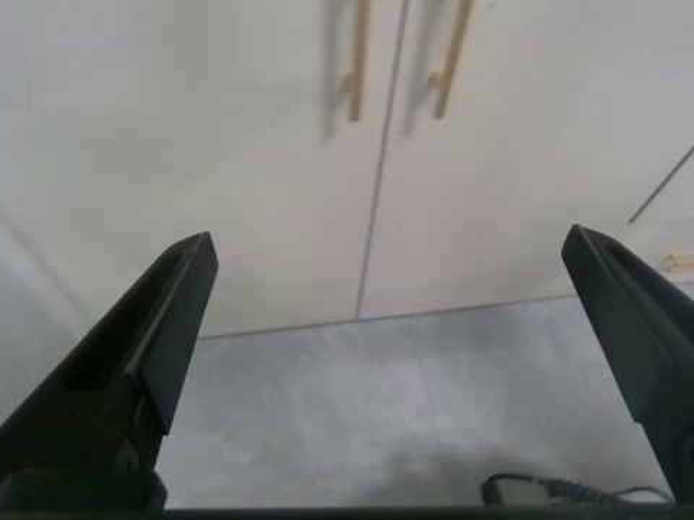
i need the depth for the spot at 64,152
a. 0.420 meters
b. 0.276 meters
a. 0.420 meters
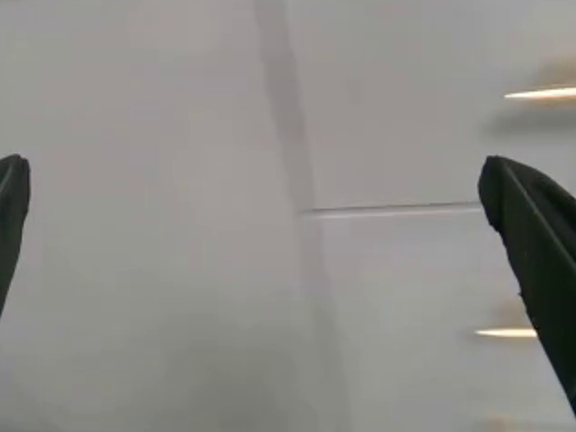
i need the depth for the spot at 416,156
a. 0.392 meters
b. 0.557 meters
a. 0.392 meters
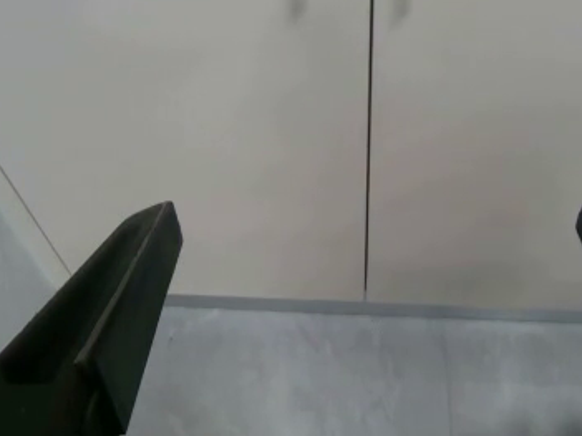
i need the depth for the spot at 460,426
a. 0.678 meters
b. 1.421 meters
a. 0.678 meters
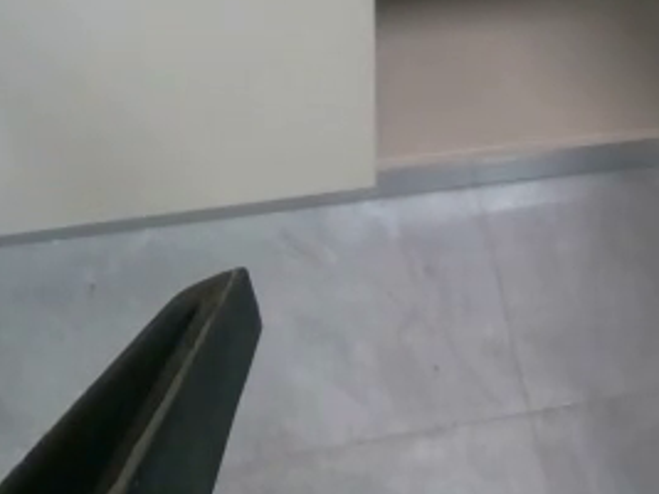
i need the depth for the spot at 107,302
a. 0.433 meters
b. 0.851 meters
b. 0.851 meters
